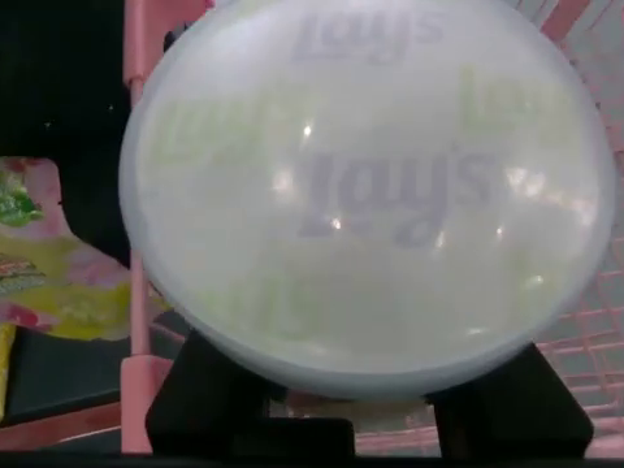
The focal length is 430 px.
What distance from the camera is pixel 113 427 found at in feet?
1.354

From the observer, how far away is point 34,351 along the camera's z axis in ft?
1.302

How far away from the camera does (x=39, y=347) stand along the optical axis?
0.398 meters

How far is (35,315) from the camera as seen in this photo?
0.339m

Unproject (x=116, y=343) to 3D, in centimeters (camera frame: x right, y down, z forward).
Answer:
(-18.6, 10.4, 39.6)

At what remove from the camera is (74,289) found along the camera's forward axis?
309mm

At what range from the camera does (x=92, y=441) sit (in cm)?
41.2

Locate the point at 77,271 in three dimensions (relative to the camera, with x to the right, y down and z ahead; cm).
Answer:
(-16.3, 2.6, 28.9)

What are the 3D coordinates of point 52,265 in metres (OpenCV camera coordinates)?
(-0.174, 0.021, 0.279)

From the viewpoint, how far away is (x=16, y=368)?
393mm

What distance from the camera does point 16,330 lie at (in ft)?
1.328

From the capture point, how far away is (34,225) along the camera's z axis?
0.248 m
